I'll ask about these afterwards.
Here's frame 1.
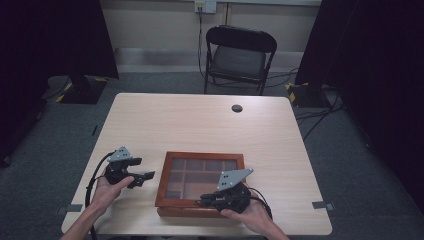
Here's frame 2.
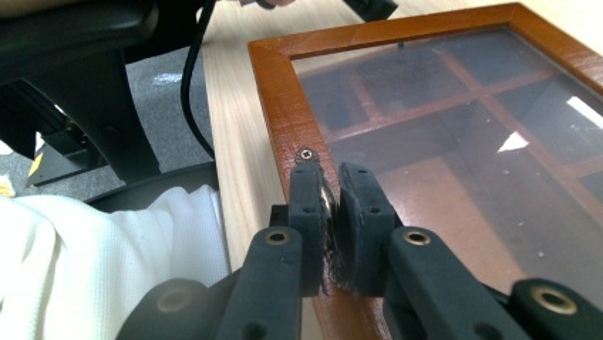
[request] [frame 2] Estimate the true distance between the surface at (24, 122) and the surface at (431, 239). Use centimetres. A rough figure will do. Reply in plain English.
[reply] The distance separating the surface at (24, 122) and the surface at (431, 239) is roughly 152 centimeters.
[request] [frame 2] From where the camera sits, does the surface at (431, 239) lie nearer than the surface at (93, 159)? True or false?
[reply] true
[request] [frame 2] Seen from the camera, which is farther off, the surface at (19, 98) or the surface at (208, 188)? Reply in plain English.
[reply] Out of the surface at (19, 98) and the surface at (208, 188), the one further from the camera is the surface at (19, 98).
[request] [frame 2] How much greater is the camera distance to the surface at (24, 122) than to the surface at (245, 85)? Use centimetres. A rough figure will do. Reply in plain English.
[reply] The surface at (24, 122) is farther from the camera than the surface at (245, 85) by 84 centimeters.
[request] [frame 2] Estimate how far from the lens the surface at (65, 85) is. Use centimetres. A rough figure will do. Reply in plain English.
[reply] The surface at (65, 85) is at a depth of 33 centimeters.
